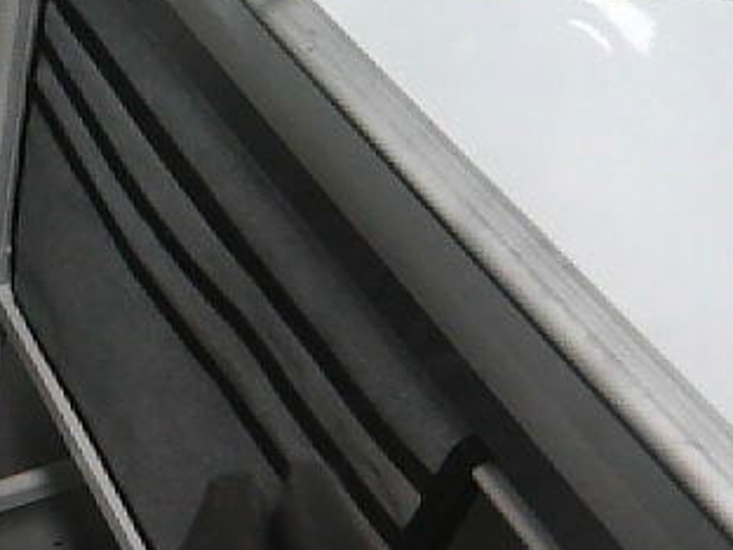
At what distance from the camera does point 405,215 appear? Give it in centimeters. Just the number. 41
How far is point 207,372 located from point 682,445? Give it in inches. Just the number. 12
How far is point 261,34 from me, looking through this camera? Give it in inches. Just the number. 18
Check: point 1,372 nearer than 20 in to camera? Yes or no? No
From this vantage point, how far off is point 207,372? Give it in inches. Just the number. 23
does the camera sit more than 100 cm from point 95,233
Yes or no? No
